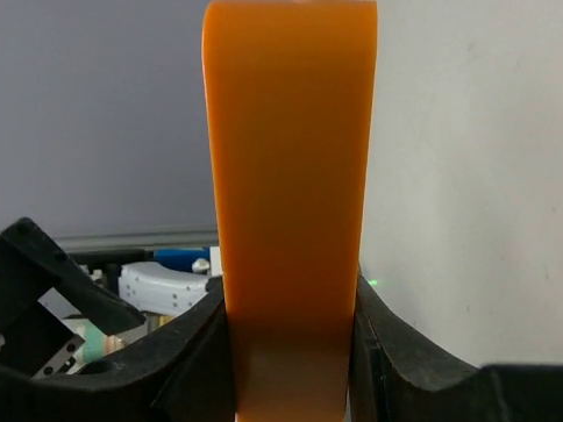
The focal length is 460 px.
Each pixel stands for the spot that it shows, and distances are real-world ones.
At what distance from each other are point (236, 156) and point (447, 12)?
270mm

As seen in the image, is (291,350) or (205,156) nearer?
(291,350)

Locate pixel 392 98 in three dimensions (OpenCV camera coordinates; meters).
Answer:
(0.097, -0.098, 0.394)

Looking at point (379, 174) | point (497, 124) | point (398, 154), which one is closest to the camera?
point (497, 124)

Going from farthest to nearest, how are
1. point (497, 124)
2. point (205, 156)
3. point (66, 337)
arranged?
point (205, 156)
point (66, 337)
point (497, 124)

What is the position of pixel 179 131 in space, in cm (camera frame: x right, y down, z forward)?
(-14.8, -11.6, 68.5)

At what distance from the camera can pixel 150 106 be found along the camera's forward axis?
0.650 metres

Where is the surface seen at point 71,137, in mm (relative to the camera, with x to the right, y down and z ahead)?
(-303, -106, 681)

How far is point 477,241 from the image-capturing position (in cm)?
27.0

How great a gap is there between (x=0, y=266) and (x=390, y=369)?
32.1 cm

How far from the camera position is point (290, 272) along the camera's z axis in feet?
0.325

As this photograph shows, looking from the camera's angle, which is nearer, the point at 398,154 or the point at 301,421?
the point at 301,421

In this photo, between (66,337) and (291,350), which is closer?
(291,350)

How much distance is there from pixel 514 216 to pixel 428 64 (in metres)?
0.143

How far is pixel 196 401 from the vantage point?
0.083 metres

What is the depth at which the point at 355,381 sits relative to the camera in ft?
0.315

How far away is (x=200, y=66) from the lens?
2.001ft

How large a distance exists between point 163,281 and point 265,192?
0.507 metres

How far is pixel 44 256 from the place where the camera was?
1.041 feet

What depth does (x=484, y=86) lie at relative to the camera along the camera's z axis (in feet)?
0.849

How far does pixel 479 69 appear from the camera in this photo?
264mm

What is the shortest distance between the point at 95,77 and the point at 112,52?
0.045 metres

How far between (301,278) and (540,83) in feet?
0.600
